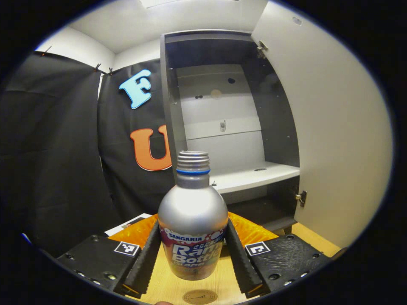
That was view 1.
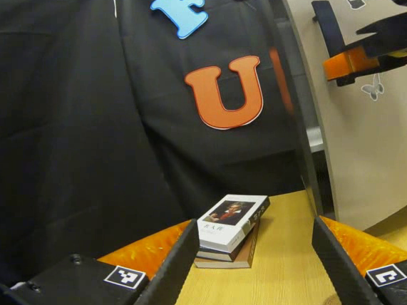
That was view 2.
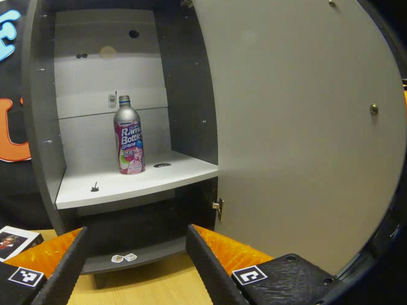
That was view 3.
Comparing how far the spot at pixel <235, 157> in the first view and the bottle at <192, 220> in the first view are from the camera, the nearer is the bottle at <192, 220> in the first view.
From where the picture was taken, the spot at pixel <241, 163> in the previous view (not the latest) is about 0.929m away.
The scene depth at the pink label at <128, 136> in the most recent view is 0.389m.
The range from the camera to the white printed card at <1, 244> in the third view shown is 0.264m.
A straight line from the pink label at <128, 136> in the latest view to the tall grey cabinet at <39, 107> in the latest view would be 0.197m long.
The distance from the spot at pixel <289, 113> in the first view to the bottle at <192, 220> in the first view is 0.427m.
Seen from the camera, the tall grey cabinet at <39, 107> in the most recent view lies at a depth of 0.234m.
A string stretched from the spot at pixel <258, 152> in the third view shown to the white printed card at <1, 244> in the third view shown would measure 0.714m.
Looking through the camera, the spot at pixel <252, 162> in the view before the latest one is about 0.913m away.
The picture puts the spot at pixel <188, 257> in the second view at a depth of 0.129m.
